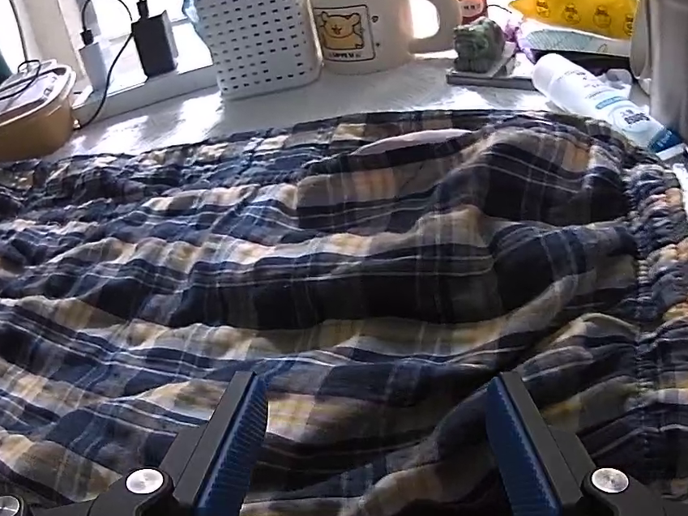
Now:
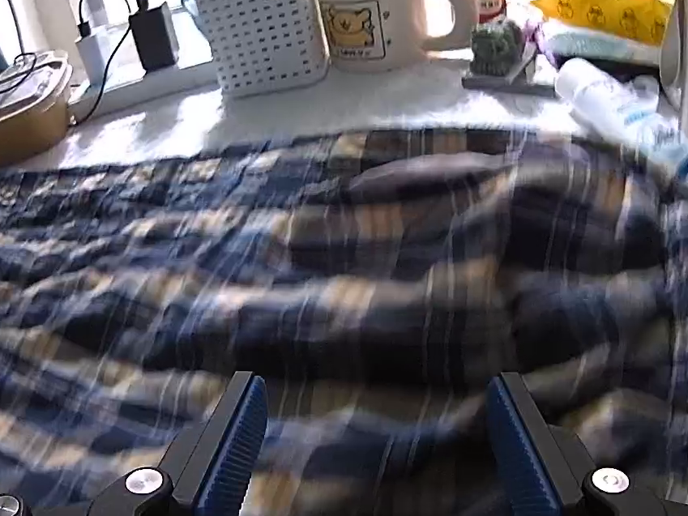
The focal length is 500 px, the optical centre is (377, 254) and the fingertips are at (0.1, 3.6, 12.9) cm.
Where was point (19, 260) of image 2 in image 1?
[44, 243]
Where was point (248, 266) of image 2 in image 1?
[259, 227]
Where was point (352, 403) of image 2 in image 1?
[356, 334]
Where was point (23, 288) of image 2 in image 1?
[47, 260]
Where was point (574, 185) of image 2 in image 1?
[544, 147]
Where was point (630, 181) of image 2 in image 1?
[596, 147]
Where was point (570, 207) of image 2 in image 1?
[542, 165]
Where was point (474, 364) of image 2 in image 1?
[461, 295]
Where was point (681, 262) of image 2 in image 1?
[643, 209]
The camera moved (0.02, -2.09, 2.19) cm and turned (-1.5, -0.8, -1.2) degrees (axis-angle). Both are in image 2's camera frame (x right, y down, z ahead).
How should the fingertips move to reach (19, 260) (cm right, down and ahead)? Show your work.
Match in image 1: (44, 243)
Lens distortion: too large to triangulate
Depth ≈ 24.3 cm
Right of the camera ≈ -21.5 cm
Down from the camera ≈ 0.3 cm
Offset = (right, down, depth) - fingertips = (-21.5, 0.3, 24.3) - (0.1, 3.6, 12.9) = (-21.6, -3.3, 11.4) cm
Between the fingers? no
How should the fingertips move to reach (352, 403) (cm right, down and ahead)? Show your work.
Match in image 1: (356, 334)
Lens distortion: small
With the camera's turn undone = (356, 334) rotated by (1.5, 0.8, 1.2) degrees = (362, 320)
Disparity in y = 320 - 403 = -83 px
Pixels from centre = 320 - 254 = 66 px
Depth = (focal length × move down - pixels from centre × move ahead) / disparity = (500 × (-2.09) - 66 × 2.19) / (-83) = (-1045 - 144.54) / (-83) = -1189.54 / (-83) = 14.3 cm
Right of the camera ≈ -0.7 cm
Down from the camera ≈ 4.4 cm
Offset = (right, down, depth) - fingertips = (-0.7, 4.4, 14.3) - (0.1, 3.6, 12.9) = (-0.8, 0.8, 1.4) cm
Between the fingers? maybe
